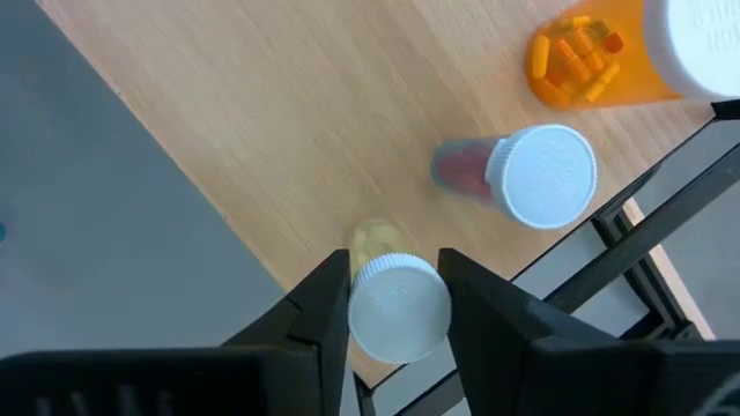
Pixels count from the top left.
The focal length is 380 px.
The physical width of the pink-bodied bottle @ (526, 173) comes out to 2.2 centimetres.
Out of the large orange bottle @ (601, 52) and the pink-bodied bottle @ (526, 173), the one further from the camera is the large orange bottle.
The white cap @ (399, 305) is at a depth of 9.2 centimetres.
